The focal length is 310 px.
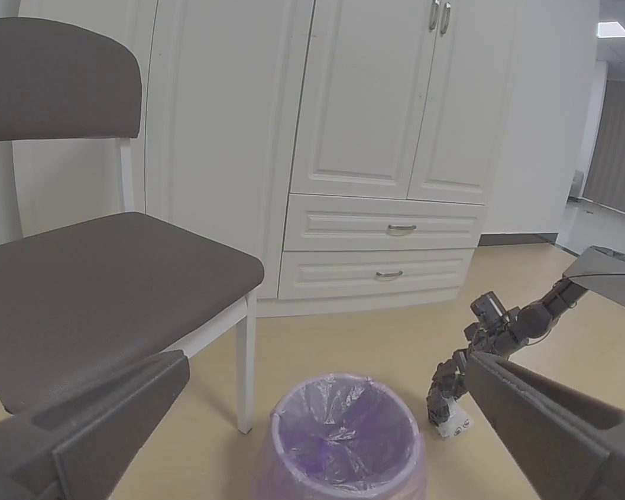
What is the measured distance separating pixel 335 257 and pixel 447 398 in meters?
0.536

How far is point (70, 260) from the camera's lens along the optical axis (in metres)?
0.382

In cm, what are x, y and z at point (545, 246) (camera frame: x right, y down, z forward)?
(192.5, 2.1, 215.3)

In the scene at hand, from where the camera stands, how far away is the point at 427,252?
3.624 feet

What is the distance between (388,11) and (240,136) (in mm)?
558

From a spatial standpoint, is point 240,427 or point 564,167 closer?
point 240,427

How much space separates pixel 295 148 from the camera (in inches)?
32.03

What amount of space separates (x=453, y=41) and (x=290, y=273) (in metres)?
0.923

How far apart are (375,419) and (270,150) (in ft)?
2.231

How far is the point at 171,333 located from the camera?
323mm

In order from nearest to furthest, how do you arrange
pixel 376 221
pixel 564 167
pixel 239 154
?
1. pixel 239 154
2. pixel 376 221
3. pixel 564 167

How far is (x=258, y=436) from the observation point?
647 millimetres

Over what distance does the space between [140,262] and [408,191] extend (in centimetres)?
82.1

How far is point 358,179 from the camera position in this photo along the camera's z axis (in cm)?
90.5

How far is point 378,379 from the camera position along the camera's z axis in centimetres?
84.5

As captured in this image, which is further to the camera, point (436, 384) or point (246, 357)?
point (436, 384)

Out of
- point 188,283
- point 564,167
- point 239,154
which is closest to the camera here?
point 188,283

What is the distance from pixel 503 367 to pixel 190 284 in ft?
1.272

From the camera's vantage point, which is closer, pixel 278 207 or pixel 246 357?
pixel 246 357

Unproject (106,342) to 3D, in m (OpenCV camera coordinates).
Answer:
(-0.207, 0.098, 0.273)

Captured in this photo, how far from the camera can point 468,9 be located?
734mm

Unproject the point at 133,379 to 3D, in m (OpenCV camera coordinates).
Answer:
(-0.049, 0.037, 0.076)

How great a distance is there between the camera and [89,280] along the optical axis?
0.356 metres
